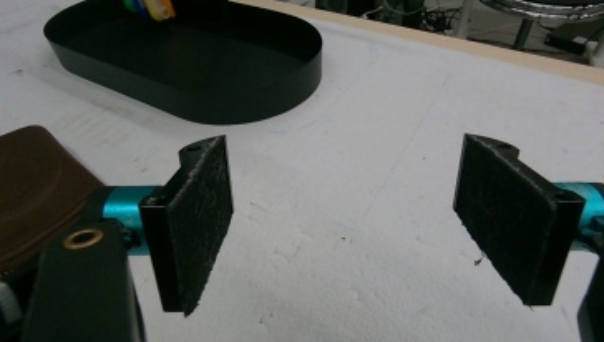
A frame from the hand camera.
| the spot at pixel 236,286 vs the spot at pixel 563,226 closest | the spot at pixel 563,226 |
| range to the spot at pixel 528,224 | 0.077 m |
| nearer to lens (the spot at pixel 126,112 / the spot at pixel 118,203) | the spot at pixel 118,203 |
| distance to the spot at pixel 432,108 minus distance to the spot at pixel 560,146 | 0.039 m |
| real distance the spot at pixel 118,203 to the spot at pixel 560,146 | 0.282 m |
